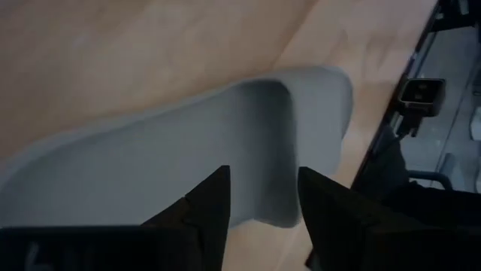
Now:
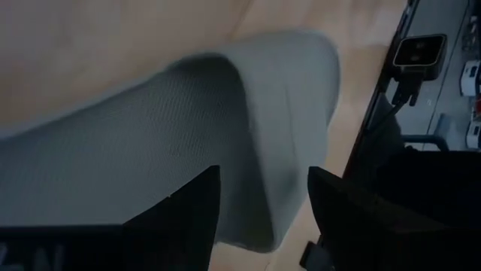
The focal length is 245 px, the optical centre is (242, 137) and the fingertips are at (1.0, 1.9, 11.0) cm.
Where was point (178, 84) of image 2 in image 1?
[241, 99]
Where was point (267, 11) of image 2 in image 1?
[300, 49]
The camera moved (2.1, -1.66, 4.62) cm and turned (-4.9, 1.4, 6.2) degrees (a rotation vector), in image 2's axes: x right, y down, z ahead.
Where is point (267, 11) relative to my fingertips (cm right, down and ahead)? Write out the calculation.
Match in image 1: (300, 49)
Lens distortion: small
Without the rotation = (300, 49) rotated by (4.9, -1.4, -6.2) degrees = (284, 19)
Shift in x = 284 - 267 = 17 px
Pixels from centre = 284 - 242 = 42 px
Depth = (focal length * move right - pixels from centre * move ahead) / shift = (245 * 2.1 - 42 * 4.62) / 17 = (514.5 - 194.04) / 17 = 320.46 / 17 = 18.9 cm
Right of the camera ~ 2.0 cm
Down from the camera ~ -9.9 cm
From the fingertips = (right, down, depth) - fingertips = (2.0, -9.9, 18.9) - (1.0, 1.9, 11.0) = (1.0, -11.8, 7.9) cm
Between the fingers? no
